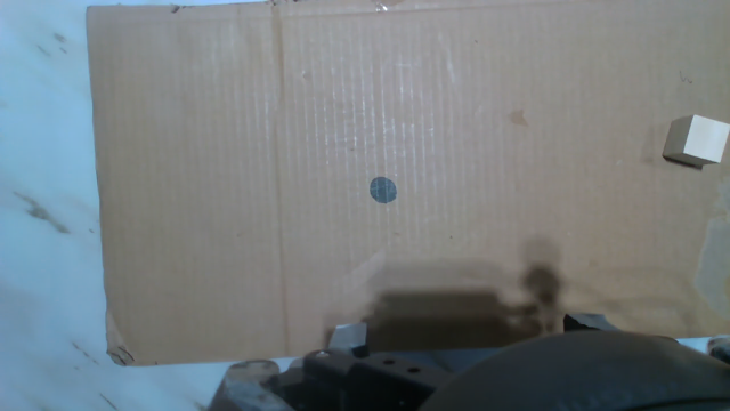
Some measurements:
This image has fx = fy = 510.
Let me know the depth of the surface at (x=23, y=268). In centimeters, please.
Roughly 41.9 centimeters from the viewpoint.
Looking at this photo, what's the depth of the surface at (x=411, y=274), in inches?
16.6 inches, roughly.
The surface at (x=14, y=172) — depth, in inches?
16.4 inches from the camera.
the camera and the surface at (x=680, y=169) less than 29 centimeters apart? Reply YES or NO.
NO.
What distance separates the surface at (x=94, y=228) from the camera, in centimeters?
Around 41.9 centimeters.
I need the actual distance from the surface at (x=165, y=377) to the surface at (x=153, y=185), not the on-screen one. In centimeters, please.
About 15.6 centimeters apart.
